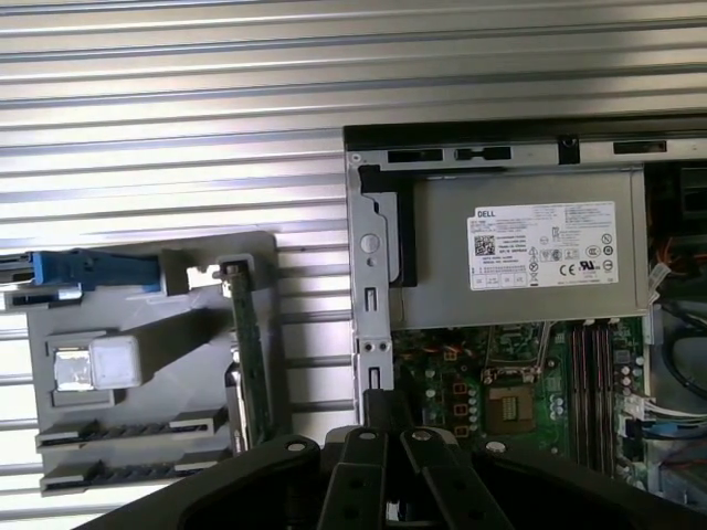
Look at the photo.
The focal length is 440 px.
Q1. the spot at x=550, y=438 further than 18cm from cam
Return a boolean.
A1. True

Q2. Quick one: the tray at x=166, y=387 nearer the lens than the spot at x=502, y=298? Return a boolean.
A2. False

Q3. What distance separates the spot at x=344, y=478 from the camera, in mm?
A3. The spot at x=344, y=478 sits about 90mm away.

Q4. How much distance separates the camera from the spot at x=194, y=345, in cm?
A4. Close to 34.2cm.

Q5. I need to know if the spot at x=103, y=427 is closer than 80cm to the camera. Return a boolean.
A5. True

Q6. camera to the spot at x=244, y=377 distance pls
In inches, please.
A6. Depth: 11.9in.

